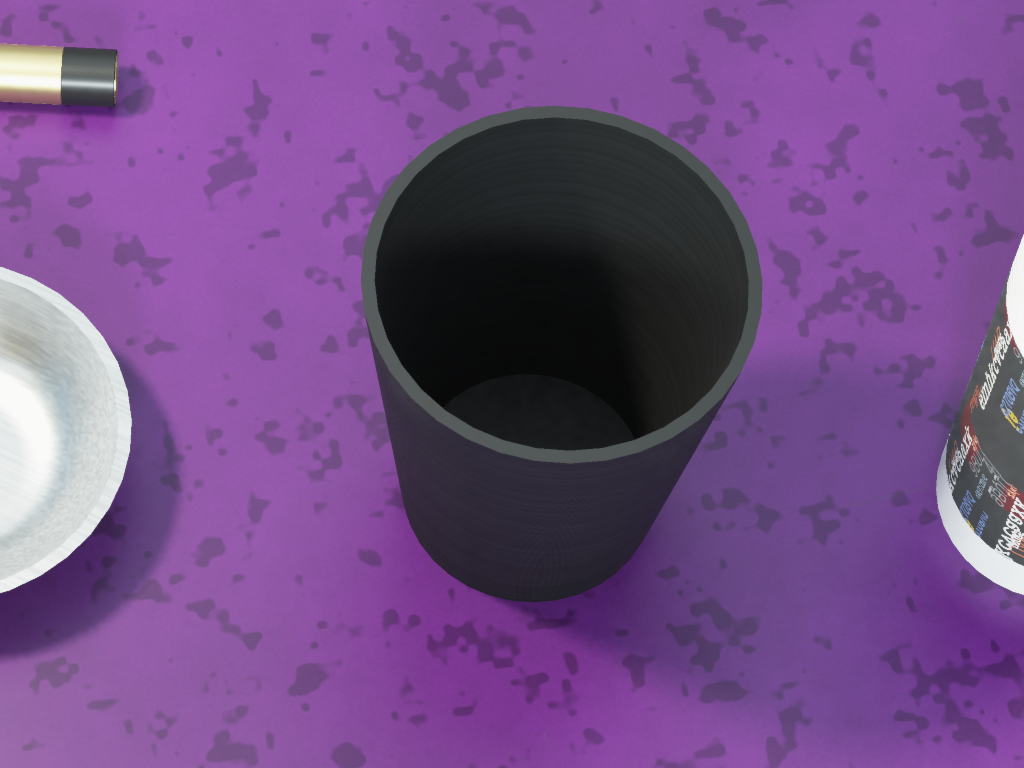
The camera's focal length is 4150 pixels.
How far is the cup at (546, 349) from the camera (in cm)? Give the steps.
True size ≈ 8.4 cm
Edges: (365, 244), (701, 439)
Size in the image = √((701 - 365)² + (439 - 244)²) = 388 px
Depth = focal length · true size / size in the image = 4150 · 8.4 / 388 = 89.8 cm
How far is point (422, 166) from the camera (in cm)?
90.7
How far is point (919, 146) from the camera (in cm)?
104.0
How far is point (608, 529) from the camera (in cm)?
93.3
